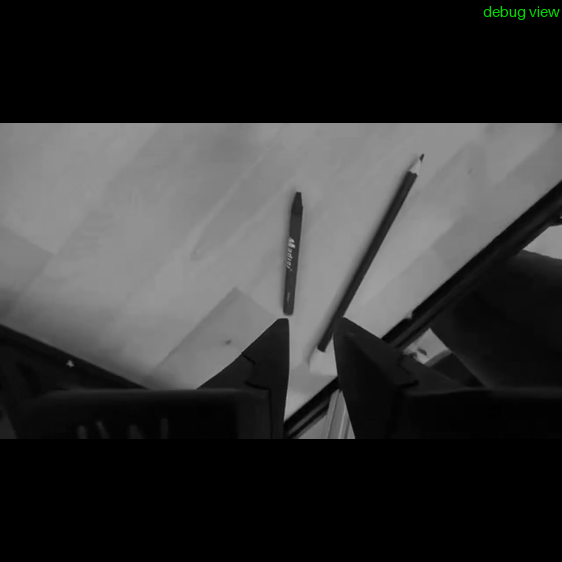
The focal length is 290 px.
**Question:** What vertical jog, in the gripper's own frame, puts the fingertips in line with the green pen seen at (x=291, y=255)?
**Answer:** 7 mm up

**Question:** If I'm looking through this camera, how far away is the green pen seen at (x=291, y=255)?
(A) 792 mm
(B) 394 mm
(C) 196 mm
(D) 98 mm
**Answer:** (C)

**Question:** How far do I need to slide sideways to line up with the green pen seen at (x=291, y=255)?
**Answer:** 5 mm to the left

